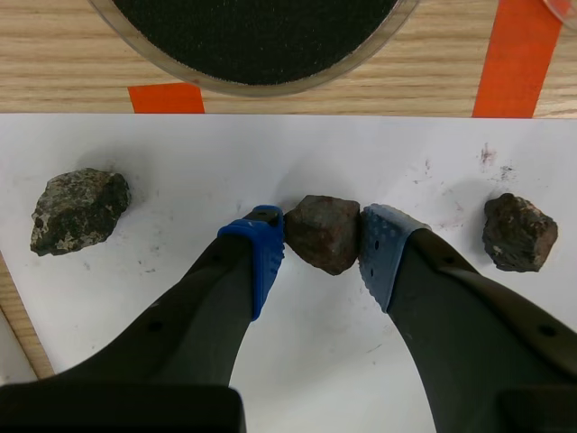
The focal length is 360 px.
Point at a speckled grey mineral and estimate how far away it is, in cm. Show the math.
Location: (77, 210)
Endpoints: (34, 221), (130, 197)
Apparent size = √((130 - 34)² + (221 - 197)²) = 99 px
Physical size ≈ 2.6 cm
Depth = focal length × physical size / apparent size = 360 × 2.6 / 99 = 9.5 cm
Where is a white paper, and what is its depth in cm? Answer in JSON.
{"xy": [298, 360], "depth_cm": 15.4}
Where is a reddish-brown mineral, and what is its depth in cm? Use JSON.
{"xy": [325, 236], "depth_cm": 12.2}
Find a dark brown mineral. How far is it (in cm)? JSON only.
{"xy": [517, 233], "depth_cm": 10.9}
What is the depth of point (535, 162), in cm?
11.7
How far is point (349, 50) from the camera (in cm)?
9.6
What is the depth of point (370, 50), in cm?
9.7
